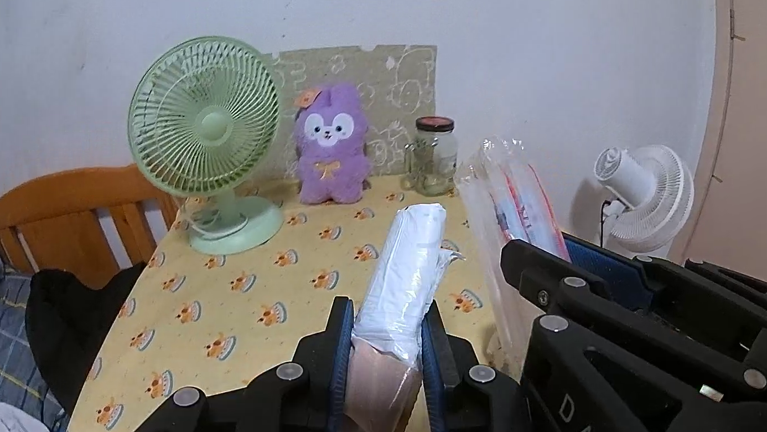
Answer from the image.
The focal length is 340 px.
Prompt: If a photographer sorted just the green desk fan @ <203, 112> and the purple plush bunny @ <329, 130> into near and far layers, would the purple plush bunny @ <329, 130> go in the background or the foreground?
Response: The background

Prompt: To push the green desk fan @ <203, 112> toward the purple plush bunny @ <329, 130>, which side of the green desk fan @ <203, 112> does my hand go on, right or left, from the camera's view?
Response: Left

Prompt: If the arm picks up the green desk fan @ <203, 112> and sets it down on the purple plush bunny @ <329, 130>, is its sideways motion in the image rightward?
Response: Yes

